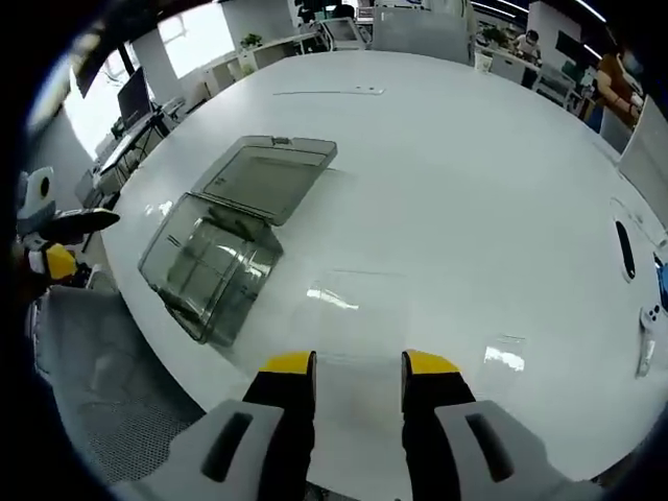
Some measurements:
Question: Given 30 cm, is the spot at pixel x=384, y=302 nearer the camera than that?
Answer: Yes

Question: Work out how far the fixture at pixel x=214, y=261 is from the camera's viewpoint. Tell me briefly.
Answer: 21.5 cm.

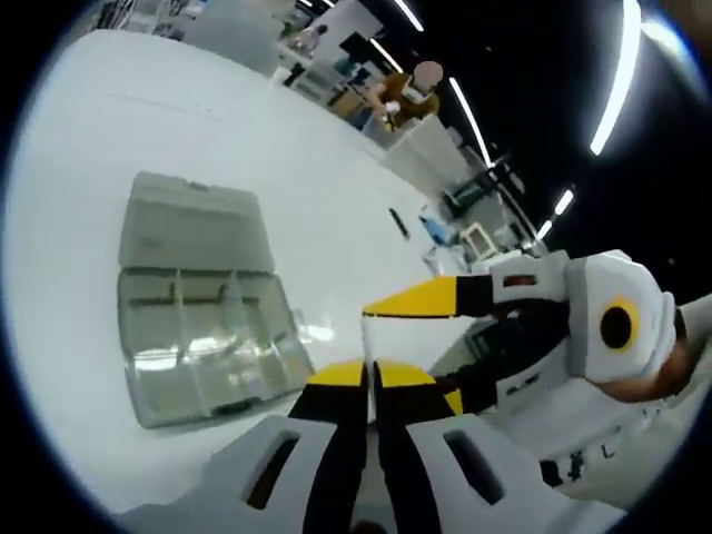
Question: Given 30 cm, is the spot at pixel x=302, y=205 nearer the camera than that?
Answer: No

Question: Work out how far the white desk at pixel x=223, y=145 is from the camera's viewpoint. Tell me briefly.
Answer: 33.1 cm.

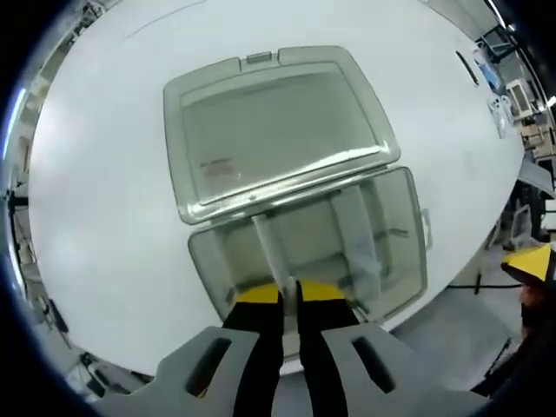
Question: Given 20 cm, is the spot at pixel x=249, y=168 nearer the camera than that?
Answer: Yes

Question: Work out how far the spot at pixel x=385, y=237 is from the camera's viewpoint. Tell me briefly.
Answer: 16.1 cm.

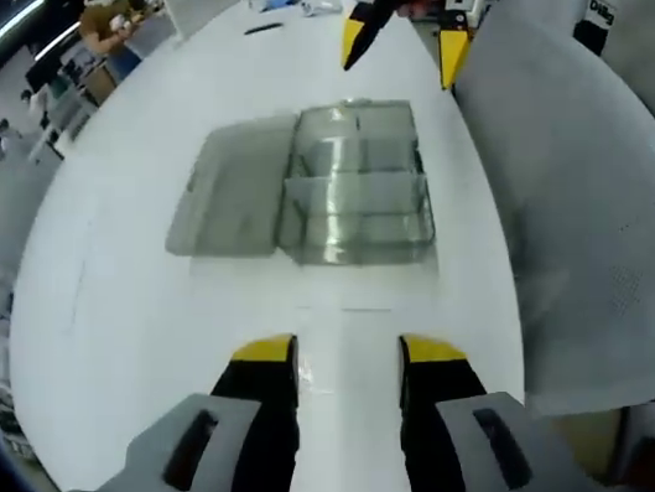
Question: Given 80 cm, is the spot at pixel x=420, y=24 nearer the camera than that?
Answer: No

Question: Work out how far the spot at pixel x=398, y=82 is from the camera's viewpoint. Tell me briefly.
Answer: 32.7 cm.

